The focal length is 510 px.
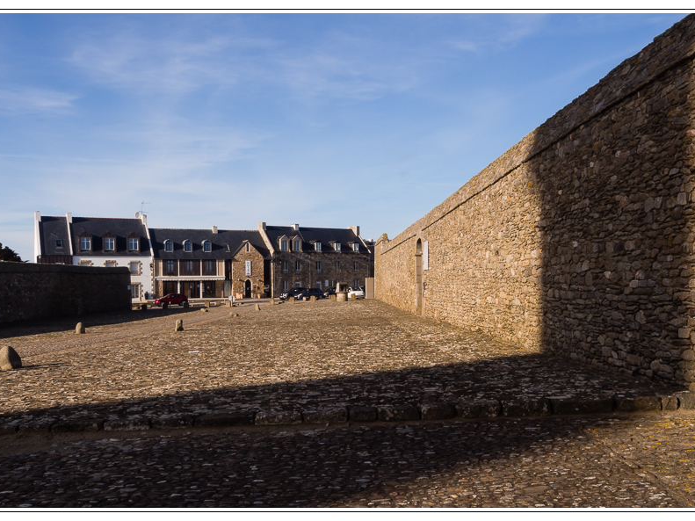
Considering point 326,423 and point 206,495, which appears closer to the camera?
point 206,495

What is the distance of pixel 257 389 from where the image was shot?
6103 mm

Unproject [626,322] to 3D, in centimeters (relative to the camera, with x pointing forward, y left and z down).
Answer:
(622, -344, 76)

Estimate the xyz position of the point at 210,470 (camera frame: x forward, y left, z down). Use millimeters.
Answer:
(3678, 970, 1490)

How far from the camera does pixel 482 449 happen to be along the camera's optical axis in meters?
4.00

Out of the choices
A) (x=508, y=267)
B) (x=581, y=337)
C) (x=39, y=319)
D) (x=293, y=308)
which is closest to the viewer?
(x=581, y=337)

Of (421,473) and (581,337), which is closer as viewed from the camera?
(421,473)

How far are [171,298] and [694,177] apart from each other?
38.6m

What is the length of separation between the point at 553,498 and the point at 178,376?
18.0 feet

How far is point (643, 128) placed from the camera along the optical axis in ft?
19.3

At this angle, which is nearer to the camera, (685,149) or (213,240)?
(685,149)

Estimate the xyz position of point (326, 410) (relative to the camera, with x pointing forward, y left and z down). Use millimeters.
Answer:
(4918, 199, 1435)

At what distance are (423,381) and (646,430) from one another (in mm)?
2576

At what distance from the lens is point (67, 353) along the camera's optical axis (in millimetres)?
10367

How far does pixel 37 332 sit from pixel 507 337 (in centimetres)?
1412

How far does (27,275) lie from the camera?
21.1m

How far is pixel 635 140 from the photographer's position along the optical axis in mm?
6025

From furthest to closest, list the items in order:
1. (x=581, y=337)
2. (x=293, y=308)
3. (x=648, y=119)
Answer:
(x=293, y=308) > (x=581, y=337) > (x=648, y=119)

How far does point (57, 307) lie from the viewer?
23255mm

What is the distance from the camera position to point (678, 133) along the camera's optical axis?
5.35 metres

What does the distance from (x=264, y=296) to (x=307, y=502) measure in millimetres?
52202

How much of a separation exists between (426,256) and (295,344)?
9.31 m

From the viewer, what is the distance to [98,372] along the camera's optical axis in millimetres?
7817
